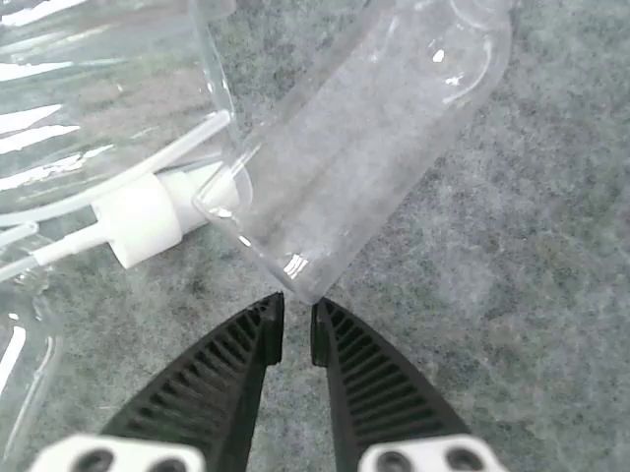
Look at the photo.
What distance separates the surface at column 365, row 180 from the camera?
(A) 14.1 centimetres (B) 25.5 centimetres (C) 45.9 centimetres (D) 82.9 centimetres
A

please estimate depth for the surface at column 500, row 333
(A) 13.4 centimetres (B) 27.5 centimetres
A

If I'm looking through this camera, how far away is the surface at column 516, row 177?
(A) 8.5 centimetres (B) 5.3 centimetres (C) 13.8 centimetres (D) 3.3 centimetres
C

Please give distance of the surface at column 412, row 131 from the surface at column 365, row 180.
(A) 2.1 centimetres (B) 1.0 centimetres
A

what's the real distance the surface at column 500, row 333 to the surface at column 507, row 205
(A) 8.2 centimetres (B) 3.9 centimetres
B

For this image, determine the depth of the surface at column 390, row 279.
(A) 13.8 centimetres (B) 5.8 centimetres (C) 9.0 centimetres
A

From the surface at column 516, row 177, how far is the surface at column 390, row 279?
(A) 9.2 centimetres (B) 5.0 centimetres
B

